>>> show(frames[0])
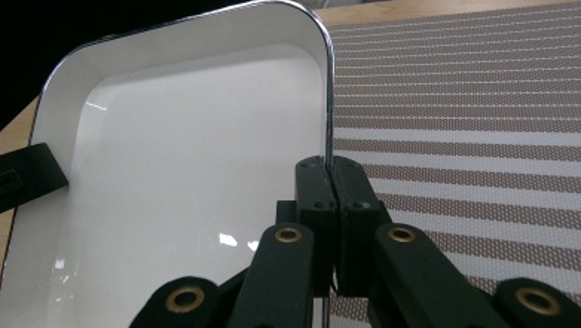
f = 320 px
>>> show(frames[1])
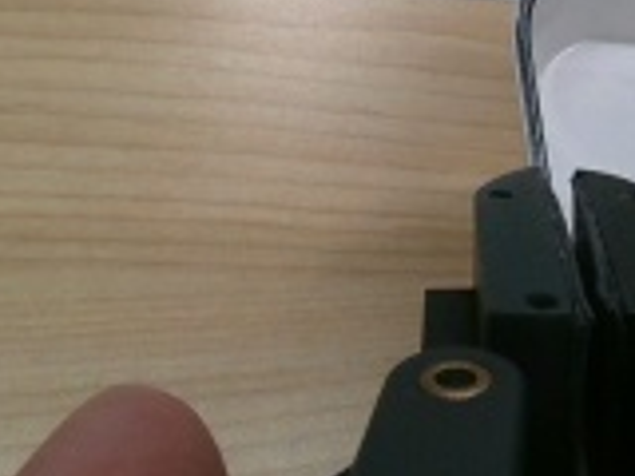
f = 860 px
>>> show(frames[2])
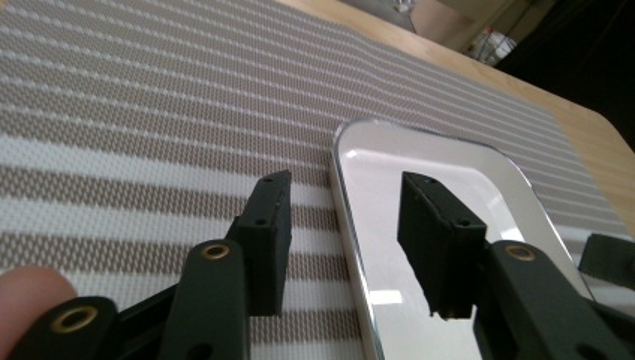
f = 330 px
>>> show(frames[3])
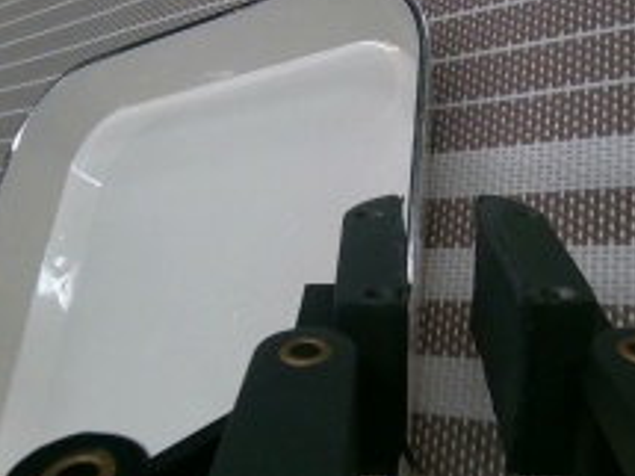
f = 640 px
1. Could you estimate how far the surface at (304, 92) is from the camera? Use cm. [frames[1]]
17.9 cm.
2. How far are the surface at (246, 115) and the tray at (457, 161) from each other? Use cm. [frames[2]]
14.2 cm.
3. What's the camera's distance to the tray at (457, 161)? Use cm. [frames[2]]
21.8 cm.
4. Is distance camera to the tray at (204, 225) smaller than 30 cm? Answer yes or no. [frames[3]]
Yes.
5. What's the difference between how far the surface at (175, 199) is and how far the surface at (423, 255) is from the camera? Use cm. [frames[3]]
5.8 cm.
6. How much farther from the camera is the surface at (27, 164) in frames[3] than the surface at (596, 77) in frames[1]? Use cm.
4.5 cm.
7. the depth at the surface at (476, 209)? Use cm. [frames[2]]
20.9 cm.
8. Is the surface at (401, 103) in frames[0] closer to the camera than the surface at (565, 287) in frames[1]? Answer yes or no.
No.
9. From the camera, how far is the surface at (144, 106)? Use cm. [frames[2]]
14.2 cm.
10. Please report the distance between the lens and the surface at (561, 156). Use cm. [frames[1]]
16.3 cm.
